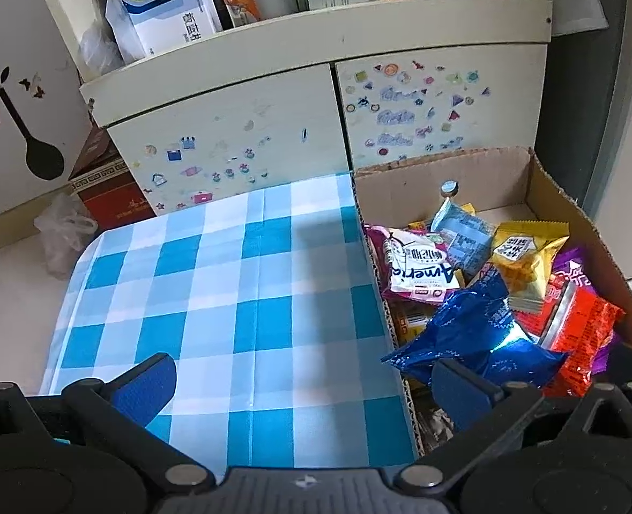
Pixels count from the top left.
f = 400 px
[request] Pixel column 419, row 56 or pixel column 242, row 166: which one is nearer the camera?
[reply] Pretty sure it's pixel column 419, row 56.
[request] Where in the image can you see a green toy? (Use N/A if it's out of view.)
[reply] N/A
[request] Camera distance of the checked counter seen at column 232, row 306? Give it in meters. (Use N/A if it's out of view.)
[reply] Approximately 0.383 m.
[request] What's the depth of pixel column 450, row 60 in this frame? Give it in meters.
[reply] Approximately 0.388 m.
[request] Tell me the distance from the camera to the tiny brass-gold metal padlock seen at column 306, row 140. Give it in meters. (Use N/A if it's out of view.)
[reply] N/A
